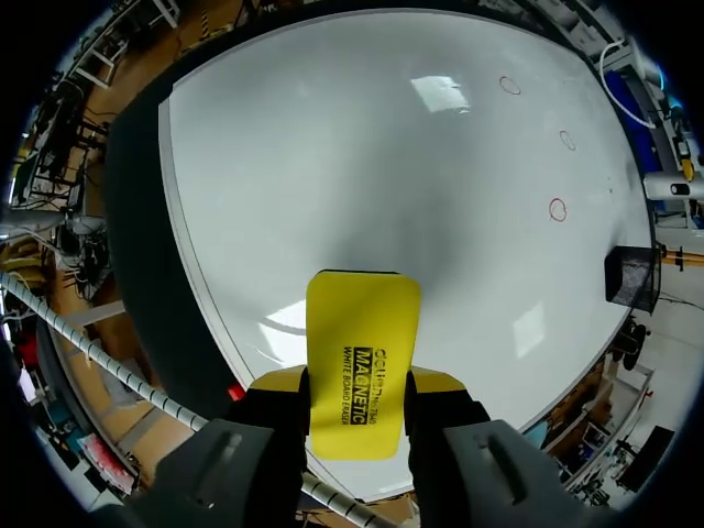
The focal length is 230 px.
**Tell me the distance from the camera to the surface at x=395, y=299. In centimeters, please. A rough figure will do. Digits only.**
9

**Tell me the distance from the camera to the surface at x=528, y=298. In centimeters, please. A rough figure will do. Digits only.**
18

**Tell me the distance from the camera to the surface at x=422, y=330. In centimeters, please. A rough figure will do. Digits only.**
18

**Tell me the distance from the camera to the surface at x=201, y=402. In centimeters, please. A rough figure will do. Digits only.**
18

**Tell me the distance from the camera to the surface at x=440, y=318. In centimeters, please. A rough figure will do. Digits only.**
18

